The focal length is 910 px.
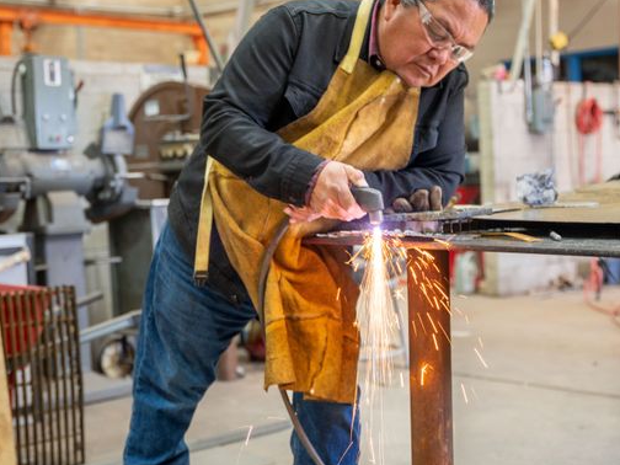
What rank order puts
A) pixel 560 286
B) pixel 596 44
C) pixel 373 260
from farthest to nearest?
pixel 596 44, pixel 560 286, pixel 373 260

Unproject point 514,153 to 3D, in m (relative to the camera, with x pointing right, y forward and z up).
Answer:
(1.68, 7.49, 0.65)

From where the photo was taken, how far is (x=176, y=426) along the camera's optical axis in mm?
2057

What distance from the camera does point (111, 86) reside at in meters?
6.31

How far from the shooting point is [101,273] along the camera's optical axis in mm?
6278

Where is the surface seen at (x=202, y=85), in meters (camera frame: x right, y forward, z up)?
(-0.70, 5.90, 0.95)

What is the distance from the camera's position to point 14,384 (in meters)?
3.25

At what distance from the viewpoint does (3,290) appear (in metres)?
3.53

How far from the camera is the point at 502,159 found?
739cm

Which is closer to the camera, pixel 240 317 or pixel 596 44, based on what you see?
pixel 240 317

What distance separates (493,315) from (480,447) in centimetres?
311

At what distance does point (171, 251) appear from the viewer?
209 centimetres

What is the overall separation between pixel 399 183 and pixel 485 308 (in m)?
5.02

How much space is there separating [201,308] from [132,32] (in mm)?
12316

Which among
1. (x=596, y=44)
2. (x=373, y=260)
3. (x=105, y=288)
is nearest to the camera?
(x=373, y=260)

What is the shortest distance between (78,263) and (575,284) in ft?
14.7

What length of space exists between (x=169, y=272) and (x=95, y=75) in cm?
448

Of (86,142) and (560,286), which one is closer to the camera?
(86,142)

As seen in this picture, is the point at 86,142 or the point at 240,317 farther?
the point at 86,142

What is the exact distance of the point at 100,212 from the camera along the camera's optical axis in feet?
16.9

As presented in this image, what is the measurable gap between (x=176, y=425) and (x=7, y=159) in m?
2.92

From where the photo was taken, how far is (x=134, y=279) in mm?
5369

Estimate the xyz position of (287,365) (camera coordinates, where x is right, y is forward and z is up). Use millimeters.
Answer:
(-45, 1784, -261)
